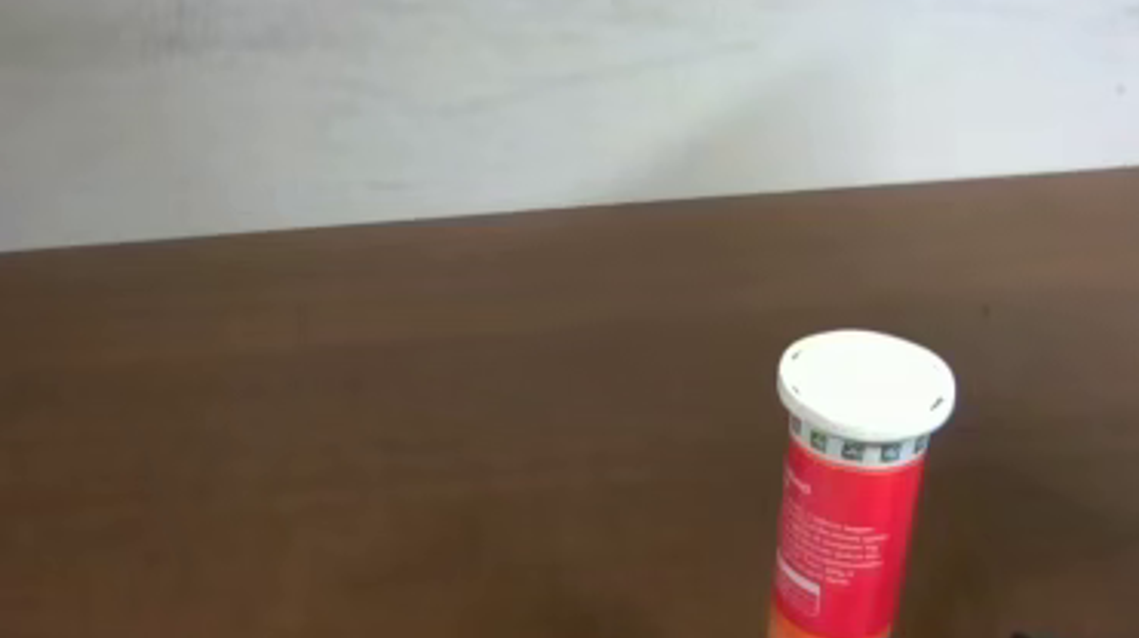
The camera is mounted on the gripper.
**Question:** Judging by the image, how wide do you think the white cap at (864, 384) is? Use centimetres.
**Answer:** Around 3.4 cm

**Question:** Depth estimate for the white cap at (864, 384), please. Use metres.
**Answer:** Around 0.200 m

